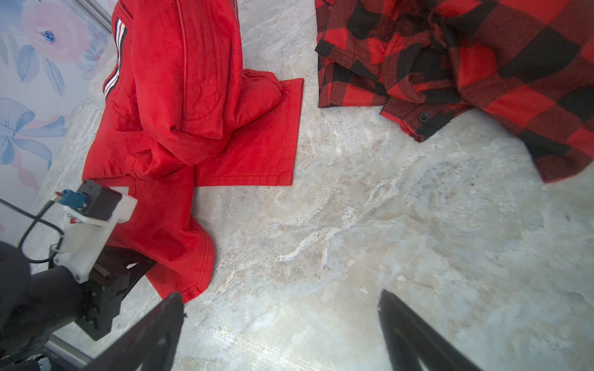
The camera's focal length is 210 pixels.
Query: How far does the camera sit from the red-and-black check shirt at (x=482, y=64) in centimetres? Round it.
Result: 22 centimeters.
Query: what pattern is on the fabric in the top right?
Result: red and black checks
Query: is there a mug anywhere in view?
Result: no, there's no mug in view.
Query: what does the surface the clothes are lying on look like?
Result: pale, marble-look surface
Query: Judging from the image, how far is the point at (x=231, y=174) from the red-and-black check shirt at (x=482, y=64) in centimetres? Round it.
Result: 33 centimeters.
